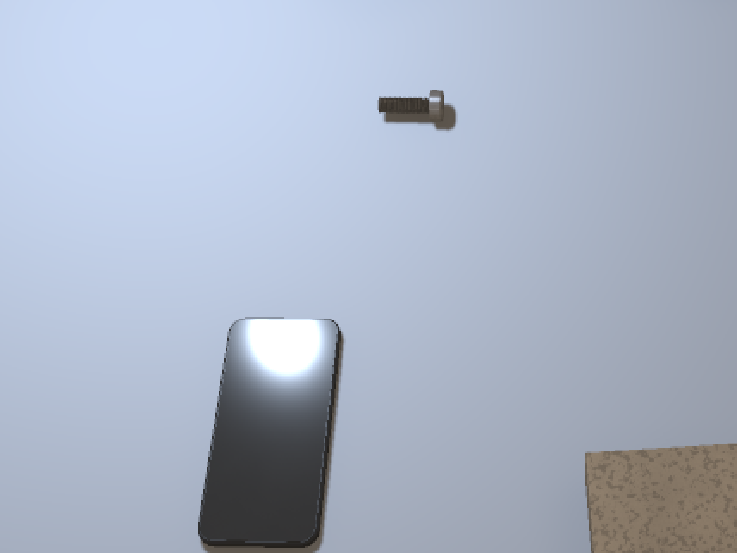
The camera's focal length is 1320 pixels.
1. What is the depth separation between the box near <686, 546> and the bolt near <415, 105>, the farther of the two?
22.6 centimetres
2. What depth would a depth sensor at the camera report for the point at <656, 550>?
73.5 centimetres
3. I'd like the distance from the camera to the point at <663, 472>.
75.7 centimetres
